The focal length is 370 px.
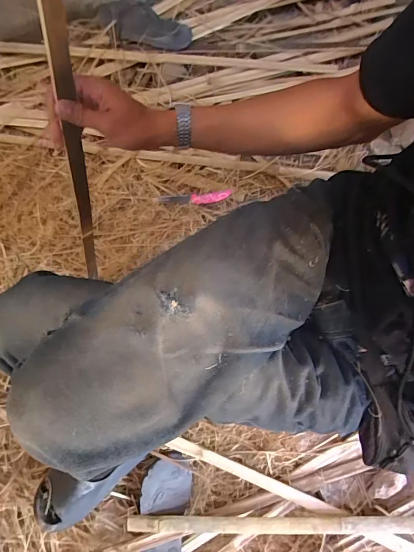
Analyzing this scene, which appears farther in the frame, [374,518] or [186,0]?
[186,0]

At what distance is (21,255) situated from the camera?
85.6 centimetres

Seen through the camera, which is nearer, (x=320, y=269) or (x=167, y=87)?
(x=320, y=269)

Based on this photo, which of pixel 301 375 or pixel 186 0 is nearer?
pixel 301 375

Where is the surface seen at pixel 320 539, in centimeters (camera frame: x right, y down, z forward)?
(23.1, 53.8, 74.4)

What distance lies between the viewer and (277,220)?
41.3cm

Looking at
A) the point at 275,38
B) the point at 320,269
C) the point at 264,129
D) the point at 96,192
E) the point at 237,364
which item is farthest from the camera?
the point at 275,38

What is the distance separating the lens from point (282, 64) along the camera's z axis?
938 millimetres

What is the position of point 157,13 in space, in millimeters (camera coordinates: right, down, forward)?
(-133, -712, 991)

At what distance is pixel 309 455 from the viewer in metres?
0.774

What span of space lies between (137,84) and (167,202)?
0.328 m

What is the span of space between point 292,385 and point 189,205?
0.556 m

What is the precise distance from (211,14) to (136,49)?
227mm

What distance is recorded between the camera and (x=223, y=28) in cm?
96.7

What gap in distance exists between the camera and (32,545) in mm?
750

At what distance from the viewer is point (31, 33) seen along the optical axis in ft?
3.219

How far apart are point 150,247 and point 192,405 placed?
2.014 feet

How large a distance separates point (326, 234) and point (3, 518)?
0.849 m

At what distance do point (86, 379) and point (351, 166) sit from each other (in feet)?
2.712

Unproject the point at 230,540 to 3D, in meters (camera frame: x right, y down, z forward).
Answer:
(0.049, 0.549, 0.758)

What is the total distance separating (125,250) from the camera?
87.5 cm

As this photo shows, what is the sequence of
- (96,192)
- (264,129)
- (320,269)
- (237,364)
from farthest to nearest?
(96,192)
(264,129)
(320,269)
(237,364)

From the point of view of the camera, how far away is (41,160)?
0.885 m
